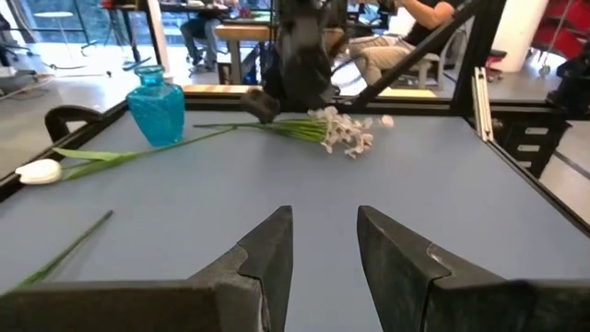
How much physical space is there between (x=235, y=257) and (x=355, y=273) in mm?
257

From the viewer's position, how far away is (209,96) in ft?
2.288

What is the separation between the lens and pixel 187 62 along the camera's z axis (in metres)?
3.983

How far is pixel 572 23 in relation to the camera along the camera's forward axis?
336.8 cm

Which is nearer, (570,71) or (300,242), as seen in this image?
(300,242)

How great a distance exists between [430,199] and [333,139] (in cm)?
17.9

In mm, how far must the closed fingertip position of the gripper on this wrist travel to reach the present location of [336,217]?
266

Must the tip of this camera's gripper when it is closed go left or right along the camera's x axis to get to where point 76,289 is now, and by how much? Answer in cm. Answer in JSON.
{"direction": "left", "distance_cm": 3.7}

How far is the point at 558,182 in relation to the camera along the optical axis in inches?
74.89

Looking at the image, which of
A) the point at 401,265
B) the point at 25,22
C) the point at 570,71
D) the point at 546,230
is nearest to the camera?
the point at 401,265

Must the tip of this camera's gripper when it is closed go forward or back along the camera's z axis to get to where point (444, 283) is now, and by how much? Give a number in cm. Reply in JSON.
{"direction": "back", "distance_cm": 5.4}

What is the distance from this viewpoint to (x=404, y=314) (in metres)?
0.070

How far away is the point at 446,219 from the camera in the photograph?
36.9 cm

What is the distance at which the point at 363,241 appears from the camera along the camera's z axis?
0.097m

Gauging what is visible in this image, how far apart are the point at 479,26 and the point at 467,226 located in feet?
1.374

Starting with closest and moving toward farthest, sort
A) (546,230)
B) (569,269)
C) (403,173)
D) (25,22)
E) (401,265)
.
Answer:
(401,265) < (569,269) < (546,230) < (403,173) < (25,22)

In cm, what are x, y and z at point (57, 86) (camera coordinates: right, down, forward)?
(-277.5, -95.2, 340.3)

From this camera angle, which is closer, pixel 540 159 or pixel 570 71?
pixel 570 71

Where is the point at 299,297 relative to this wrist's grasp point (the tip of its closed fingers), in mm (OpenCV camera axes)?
(-9, 100, 166)

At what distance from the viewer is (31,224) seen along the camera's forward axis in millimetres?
350

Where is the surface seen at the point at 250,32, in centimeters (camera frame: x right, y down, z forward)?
(-28.1, -79.8, 174.4)

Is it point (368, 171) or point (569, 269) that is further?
point (368, 171)

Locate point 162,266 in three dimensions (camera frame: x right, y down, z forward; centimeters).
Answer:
(-13.8, 10.0, 30.2)

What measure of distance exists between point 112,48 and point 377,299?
16.991 feet

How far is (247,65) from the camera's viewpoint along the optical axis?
2048mm

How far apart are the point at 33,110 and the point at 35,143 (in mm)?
844

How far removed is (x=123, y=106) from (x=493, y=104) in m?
0.818
